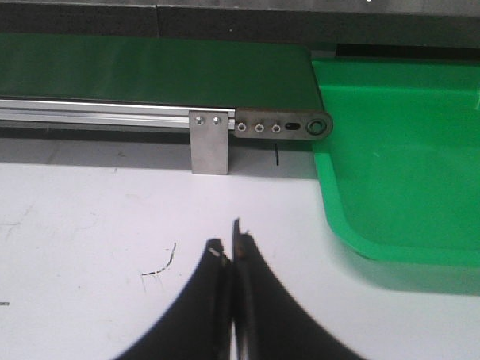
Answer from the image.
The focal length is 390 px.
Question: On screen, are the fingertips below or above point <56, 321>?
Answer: Above

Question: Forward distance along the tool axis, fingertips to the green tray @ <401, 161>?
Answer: Roughly 263 mm

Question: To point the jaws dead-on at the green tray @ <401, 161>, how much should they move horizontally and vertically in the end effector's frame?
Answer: 169 mm to the right; 65 mm down

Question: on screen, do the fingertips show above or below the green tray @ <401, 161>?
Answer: Below

